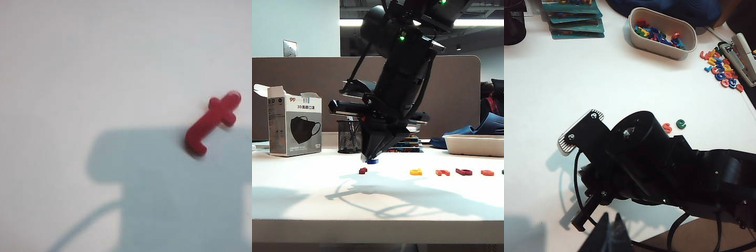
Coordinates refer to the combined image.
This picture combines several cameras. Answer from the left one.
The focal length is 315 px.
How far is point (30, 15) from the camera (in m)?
0.158
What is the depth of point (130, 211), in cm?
14.1
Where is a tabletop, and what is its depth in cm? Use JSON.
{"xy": [6, 104], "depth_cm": 15.3}
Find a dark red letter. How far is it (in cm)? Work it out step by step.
Pixel: (212, 123)
Edge pixels: (191, 154), (236, 92)
Apparent size = √((236 − 191)² + (154 − 92)²) = 77 px
Physical size ≈ 3.4 cm
Distance = focal length × physical size / apparent size = 315 × 3.4 / 77 = 13.9 cm
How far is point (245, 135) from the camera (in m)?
0.141
